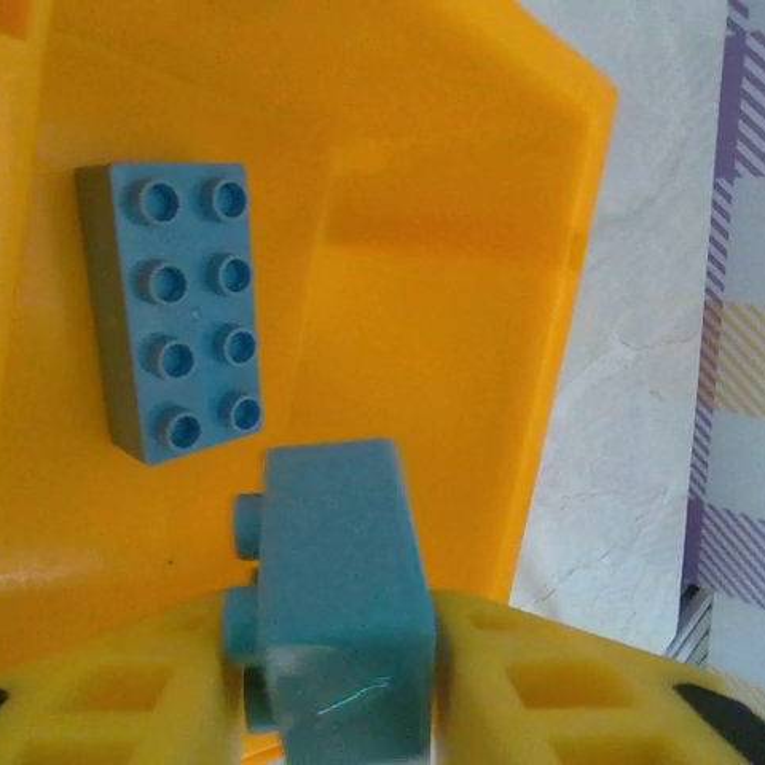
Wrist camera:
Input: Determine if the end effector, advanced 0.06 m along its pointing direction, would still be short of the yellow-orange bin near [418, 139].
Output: yes
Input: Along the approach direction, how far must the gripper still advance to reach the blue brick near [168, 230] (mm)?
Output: approx. 63 mm
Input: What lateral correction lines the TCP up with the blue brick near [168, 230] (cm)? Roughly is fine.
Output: 3 cm to the left
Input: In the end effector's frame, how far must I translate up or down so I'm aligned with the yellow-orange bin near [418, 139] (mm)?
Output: 59 mm up
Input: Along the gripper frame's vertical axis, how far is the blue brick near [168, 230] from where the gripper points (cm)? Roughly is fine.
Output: 4 cm up
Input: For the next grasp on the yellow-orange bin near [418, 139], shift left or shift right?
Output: right
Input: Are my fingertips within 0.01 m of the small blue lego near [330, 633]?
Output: no
